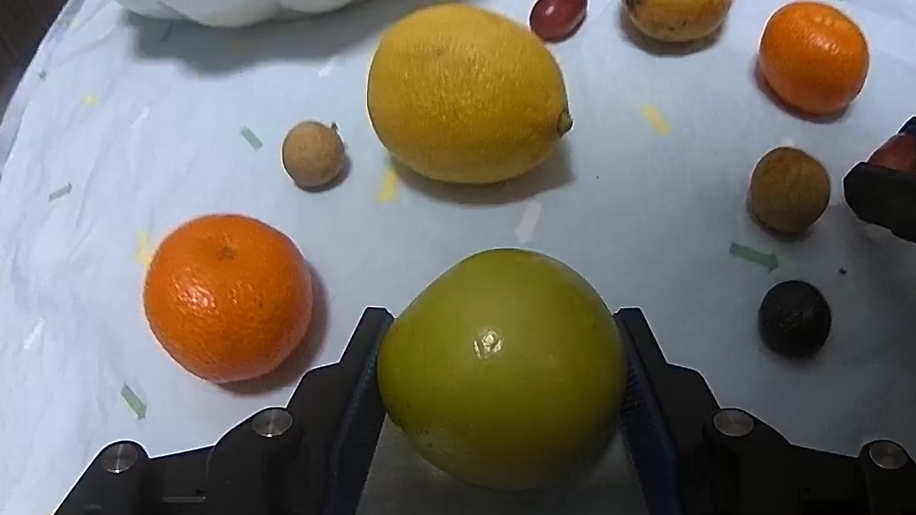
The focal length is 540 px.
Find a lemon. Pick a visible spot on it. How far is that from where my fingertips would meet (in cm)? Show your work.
Where the fingertips would meet: pixel (499, 323), depth ~ 13.1 cm
Lemon: pixel (465, 95), depth ~ 14.0 cm
Ahead = object depth - fingertip depth = 14.0 - 13.1 = 0.9 cm
Right of the fingertips ~ -0.9 cm
Down from the fingertips ~ -5.8 cm
Straight-line distance = sqrt(ahead**2 + right**2 + down**2) = sqrt(0.9**2 + (-0.9)**2 + (-5.8)**2) = 5.9 cm
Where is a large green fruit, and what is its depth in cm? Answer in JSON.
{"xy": [500, 373], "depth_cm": 8.4}
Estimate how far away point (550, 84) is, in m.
0.147
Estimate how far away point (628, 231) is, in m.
0.157
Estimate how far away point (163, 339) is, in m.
0.112
